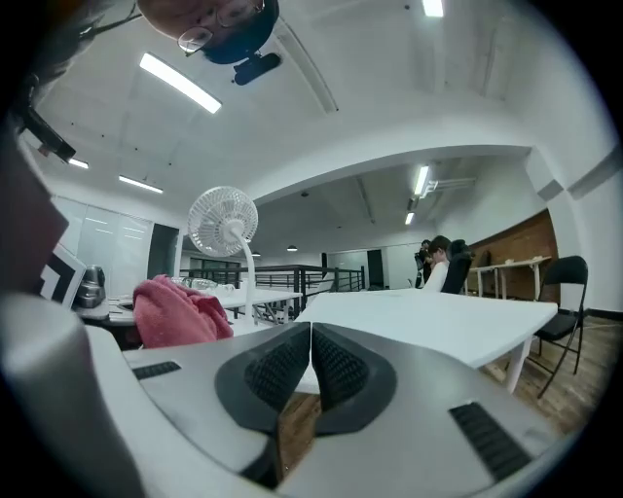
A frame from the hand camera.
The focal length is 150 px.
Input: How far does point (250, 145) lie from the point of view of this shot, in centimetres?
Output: 258
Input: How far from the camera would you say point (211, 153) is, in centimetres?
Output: 263
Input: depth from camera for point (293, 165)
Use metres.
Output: 2.00
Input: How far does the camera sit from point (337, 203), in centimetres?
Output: 481
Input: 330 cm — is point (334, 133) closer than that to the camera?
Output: yes
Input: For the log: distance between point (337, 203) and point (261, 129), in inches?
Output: 127
